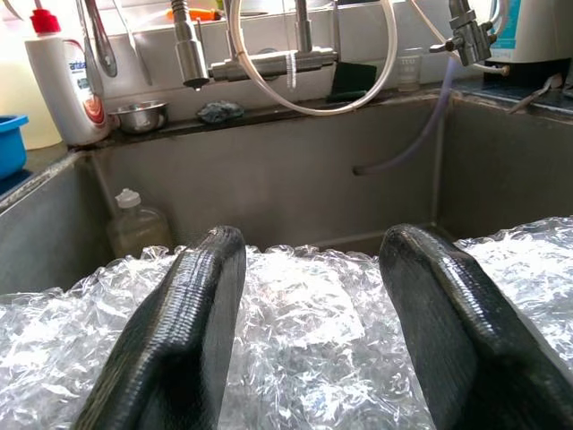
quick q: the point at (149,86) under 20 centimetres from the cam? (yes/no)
no
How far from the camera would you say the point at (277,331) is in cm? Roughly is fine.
11
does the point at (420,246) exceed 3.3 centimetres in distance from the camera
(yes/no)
yes
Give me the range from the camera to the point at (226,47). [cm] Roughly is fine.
50
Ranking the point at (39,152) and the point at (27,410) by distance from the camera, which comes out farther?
point at (39,152)
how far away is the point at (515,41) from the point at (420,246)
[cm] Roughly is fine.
53
